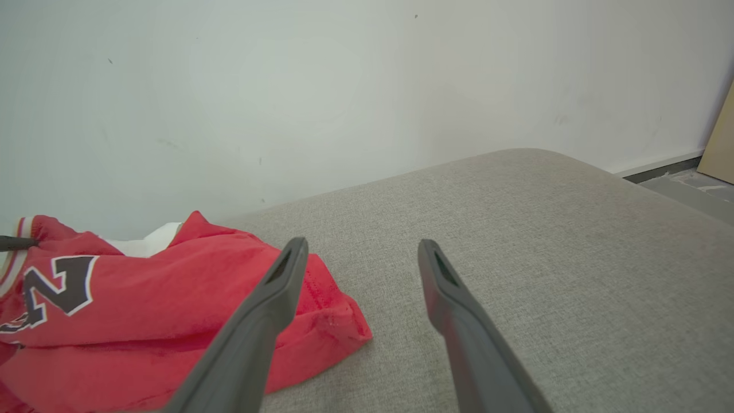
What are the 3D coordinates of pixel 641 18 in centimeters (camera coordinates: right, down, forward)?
(60.0, -41.0, 56.3)

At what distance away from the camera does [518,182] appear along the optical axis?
316mm

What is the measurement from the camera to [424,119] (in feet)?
2.00

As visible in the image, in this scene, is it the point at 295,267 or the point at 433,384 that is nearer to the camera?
the point at 295,267

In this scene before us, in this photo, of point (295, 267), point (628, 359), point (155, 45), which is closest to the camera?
point (295, 267)

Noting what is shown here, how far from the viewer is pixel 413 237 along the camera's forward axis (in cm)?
25.4

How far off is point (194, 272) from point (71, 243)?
12.9 cm

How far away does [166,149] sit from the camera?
22.01 inches

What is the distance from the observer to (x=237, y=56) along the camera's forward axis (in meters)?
0.50

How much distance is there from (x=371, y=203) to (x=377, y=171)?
0.34m

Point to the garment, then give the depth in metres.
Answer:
(172, 303), 0.172 metres

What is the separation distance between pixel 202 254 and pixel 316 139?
0.43 m

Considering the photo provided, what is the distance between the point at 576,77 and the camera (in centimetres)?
61.0

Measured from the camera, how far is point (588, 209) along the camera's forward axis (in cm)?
25.3

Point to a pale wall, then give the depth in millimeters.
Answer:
(344, 86), 553 millimeters

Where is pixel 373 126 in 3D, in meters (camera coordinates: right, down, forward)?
(0.022, -0.173, 0.602)

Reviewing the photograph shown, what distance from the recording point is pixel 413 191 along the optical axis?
13.34 inches

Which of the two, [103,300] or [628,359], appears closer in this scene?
[628,359]

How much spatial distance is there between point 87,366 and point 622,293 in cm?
33.5
